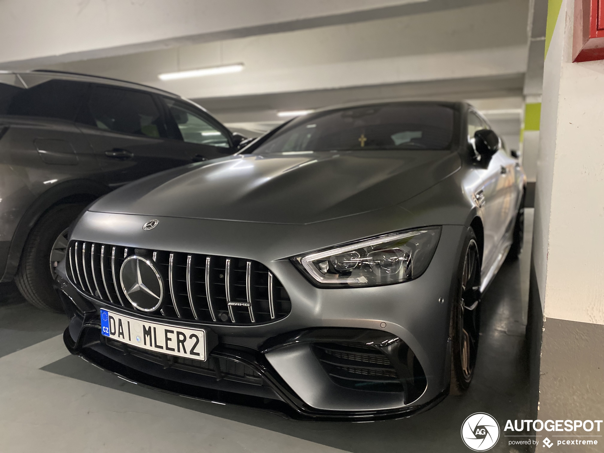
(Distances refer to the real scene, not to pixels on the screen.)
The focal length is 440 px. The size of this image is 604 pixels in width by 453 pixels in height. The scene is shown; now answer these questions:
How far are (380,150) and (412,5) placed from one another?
2.81 meters

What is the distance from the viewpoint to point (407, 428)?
4.80 feet

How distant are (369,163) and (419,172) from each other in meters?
0.24

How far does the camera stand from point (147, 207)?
159cm

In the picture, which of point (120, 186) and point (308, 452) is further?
point (120, 186)

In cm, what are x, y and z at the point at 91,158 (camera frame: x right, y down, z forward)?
(-118, -38, 250)

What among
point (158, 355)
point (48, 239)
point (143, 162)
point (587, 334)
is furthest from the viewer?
point (143, 162)

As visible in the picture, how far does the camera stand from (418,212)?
137 centimetres

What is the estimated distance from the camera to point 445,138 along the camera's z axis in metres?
2.16

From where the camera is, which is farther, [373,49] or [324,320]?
[373,49]

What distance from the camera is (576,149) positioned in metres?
1.12

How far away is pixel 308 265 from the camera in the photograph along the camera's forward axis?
1248 mm

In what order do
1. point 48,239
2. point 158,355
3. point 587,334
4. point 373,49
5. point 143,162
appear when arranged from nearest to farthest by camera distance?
point 587,334
point 158,355
point 48,239
point 143,162
point 373,49

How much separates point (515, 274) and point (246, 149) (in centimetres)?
213

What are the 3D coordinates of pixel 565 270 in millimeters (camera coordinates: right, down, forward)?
(690, 114, 1162)

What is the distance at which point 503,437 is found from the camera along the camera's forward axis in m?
1.41

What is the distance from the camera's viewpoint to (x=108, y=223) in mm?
1578

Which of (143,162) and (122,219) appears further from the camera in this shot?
(143,162)

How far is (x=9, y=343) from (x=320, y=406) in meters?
1.68

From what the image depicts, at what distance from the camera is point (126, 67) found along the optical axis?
414 inches

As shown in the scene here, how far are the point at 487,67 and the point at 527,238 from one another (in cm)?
433

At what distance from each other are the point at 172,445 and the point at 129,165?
1834 millimetres

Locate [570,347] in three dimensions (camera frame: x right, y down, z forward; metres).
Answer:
(0.71, 0.32, 1.17)
